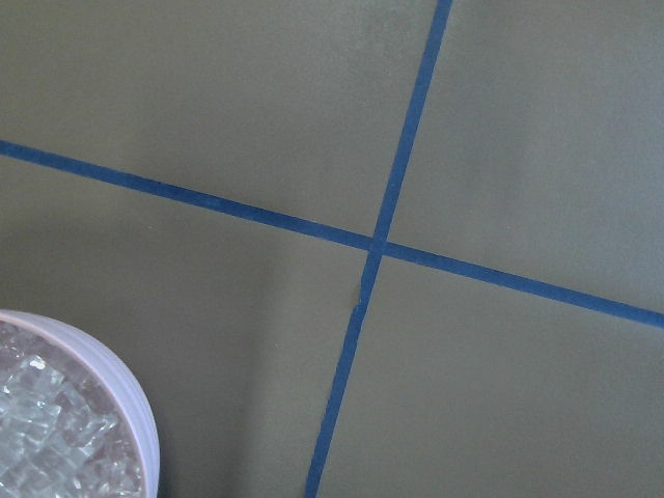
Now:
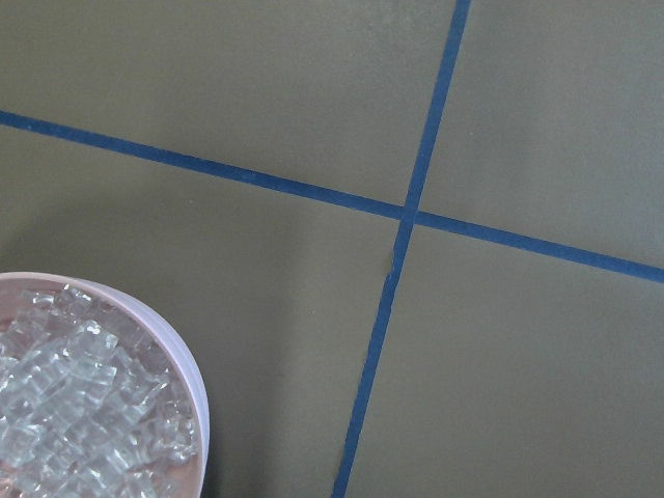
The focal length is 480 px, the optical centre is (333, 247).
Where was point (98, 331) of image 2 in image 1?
[42, 366]
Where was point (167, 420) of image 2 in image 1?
[114, 462]
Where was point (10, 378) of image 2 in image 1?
out of view
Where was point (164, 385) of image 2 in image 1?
[112, 425]
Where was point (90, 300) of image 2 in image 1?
[34, 335]
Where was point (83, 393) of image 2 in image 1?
[22, 435]
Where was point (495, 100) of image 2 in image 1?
[467, 131]
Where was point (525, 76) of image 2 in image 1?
[497, 107]
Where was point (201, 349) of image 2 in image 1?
[157, 382]
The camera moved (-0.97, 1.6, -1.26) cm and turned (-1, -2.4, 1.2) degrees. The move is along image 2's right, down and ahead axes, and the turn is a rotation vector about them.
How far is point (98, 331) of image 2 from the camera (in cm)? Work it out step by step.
Match in image 1: (42, 366)
Lens distortion: small
Without the rotation = (42, 366) rotated by (1, 2.4, -1.2) degrees = (72, 360)
Parallax in y = 360 − 331 = 29 px
Pixels from centre = 360 − 247 = 113 px
Depth = (focal length × move down − pixels from centre × move ahead) / parallax = (480 × 1.6 − 113 × (-1.26)) / 29 = (768 − (-142.38)) / 29 = 910.38 / 29 = 31.4 cm
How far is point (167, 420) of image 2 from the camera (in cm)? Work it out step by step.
Match in image 1: (114, 462)
Lens distortion: small
Without the rotation = (114, 462) rotated by (1, 2.4, -1.2) degrees = (144, 453)
Parallax in y = 453 − 420 = 33 px
Pixels from centre = 453 − 247 = 206 px
Depth = (focal length × move down − pixels from centre × move ahead) / parallax = (480 × 1.6 − 206 × (-1.26)) / 33 = (768 − (-259.56)) / 33 = 1027.56 / 33 = 31.1 cm
